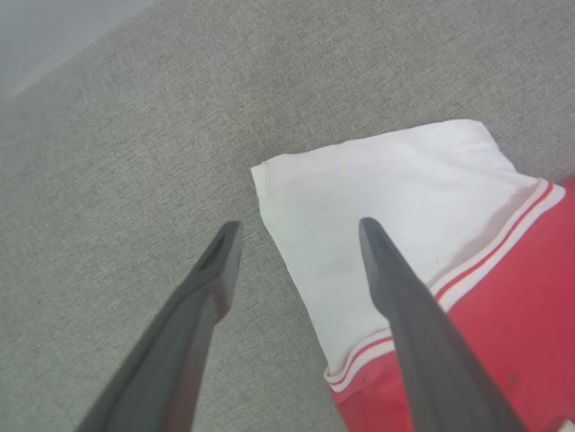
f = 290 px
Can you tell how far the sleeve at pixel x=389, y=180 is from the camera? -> About 0.156 m
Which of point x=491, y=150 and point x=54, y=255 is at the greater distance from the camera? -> Point x=54, y=255
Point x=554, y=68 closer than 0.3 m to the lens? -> Yes
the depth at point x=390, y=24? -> About 0.162 m
